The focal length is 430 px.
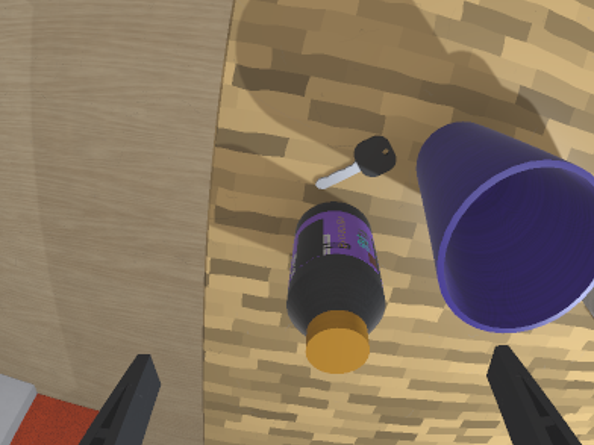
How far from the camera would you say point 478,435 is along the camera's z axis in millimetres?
390

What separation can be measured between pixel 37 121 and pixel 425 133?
39.36 inches

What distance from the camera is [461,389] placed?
1.170ft

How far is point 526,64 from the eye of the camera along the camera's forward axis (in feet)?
0.750

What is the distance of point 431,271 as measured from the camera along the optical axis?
300 millimetres

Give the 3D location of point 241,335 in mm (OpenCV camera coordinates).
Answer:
(-46, 91, 337)

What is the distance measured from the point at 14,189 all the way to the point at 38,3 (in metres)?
0.496

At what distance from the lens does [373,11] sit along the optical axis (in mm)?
225

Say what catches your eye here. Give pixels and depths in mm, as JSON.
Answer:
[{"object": "cup", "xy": [511, 227], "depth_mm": 233}, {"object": "bottle", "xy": [335, 286], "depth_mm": 204}, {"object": "key", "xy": [364, 161], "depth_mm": 263}]

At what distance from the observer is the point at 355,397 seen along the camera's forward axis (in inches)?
14.37

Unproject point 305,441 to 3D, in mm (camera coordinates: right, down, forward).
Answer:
(6, 224, 401)

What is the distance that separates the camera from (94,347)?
1.240m

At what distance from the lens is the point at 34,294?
1159 mm
